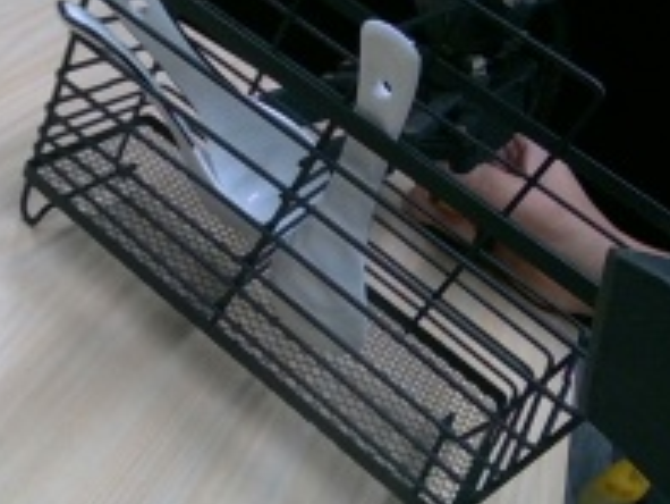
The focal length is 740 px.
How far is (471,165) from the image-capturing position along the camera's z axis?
1.126 feet

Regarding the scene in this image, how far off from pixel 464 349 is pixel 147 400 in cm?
17.2

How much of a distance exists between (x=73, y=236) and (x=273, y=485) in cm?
13.1

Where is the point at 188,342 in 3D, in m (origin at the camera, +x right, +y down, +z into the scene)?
(-0.059, 0.036, 0.290)

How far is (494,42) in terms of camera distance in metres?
0.366

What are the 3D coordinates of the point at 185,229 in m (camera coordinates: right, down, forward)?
(-0.067, -0.010, 0.323)

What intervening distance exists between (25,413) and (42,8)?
0.287 metres

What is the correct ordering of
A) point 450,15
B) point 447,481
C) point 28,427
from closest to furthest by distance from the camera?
point 28,427, point 447,481, point 450,15

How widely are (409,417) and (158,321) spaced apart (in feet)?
0.369

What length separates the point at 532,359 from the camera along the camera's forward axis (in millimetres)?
397

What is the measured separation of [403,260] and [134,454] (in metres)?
0.207

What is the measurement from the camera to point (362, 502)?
0.277 metres

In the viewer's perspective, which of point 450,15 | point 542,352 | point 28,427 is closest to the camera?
point 28,427

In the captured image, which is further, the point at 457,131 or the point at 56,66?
the point at 56,66

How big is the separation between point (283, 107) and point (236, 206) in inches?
5.67

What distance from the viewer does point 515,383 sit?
14.85 inches

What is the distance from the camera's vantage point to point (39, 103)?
13.90 inches

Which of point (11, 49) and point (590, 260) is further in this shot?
point (590, 260)

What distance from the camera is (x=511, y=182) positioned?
422 millimetres

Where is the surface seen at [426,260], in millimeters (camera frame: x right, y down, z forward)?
(49, 4, 422)

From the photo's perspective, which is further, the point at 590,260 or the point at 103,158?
the point at 590,260

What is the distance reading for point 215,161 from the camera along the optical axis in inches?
10.70

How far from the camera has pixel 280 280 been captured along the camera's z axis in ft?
0.926
